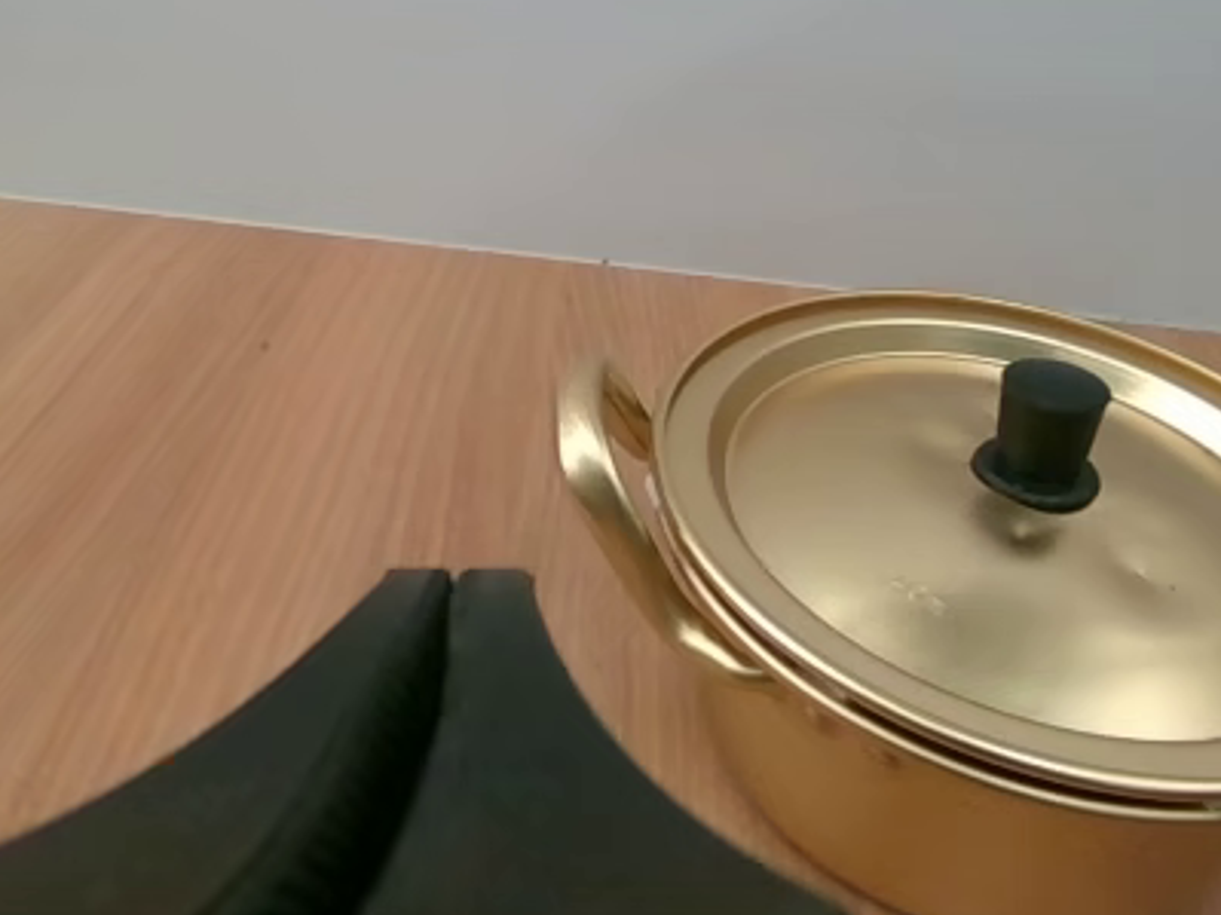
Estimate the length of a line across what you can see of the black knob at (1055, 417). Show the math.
Actual span ≈ 3.2 cm
Opposite edges: (1025, 502), (1075, 364)
Span in pixels = √((1075 - 1025)² + (502 - 364)²) = 147 px
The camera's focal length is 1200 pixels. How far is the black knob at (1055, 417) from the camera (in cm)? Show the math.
Distance = focal length × actual span / span in pixels = 1200 × 3.2 / 147 = 26.1 cm
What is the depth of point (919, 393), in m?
0.30
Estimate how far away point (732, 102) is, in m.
0.47
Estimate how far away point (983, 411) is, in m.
0.30
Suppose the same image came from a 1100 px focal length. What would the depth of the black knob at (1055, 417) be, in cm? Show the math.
Distance = focal length × actual span / span in pixels = 1100 × 3.2 / 147 = 23.9 cm
